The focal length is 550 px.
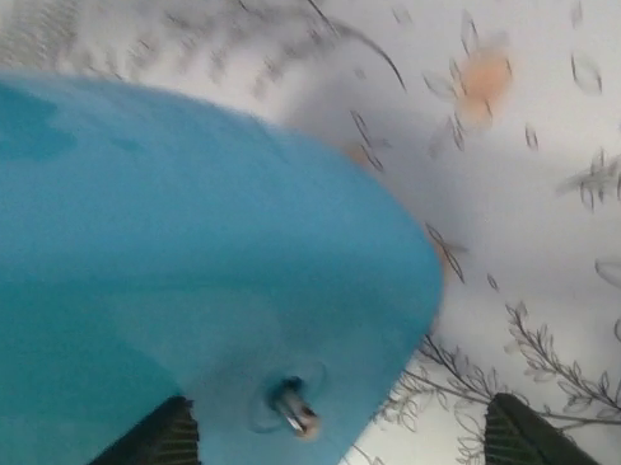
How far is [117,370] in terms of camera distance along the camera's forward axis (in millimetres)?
84

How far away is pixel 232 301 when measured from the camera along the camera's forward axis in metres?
0.091

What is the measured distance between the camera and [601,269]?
4.32 inches

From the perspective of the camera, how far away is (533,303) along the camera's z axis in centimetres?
11.8

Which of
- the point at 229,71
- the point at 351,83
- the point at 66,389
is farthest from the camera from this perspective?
the point at 229,71

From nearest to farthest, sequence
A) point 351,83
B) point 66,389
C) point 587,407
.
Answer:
1. point 66,389
2. point 587,407
3. point 351,83

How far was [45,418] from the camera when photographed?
0.080m

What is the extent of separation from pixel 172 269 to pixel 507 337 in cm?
7.7

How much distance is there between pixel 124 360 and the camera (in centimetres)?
8.4

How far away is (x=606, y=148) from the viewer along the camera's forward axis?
11.3 cm

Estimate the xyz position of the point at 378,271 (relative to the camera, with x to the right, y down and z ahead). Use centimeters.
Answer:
(1.5, 0.8, 11.6)

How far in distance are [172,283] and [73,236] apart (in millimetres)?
16

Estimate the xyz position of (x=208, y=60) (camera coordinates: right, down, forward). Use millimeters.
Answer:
(-40, -68, 218)

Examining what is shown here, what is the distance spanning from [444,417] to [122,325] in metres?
0.081

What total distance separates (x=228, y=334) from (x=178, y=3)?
0.633 ft

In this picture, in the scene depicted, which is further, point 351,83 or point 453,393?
point 351,83

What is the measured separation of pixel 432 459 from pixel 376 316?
39mm

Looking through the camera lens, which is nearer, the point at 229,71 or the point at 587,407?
the point at 587,407

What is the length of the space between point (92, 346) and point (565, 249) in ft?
0.310

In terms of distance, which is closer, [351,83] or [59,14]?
[351,83]

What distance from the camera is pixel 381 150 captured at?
0.504ft

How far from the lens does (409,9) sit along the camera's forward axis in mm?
155

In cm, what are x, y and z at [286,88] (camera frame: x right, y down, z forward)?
(-0.8, -4.8, 18.4)
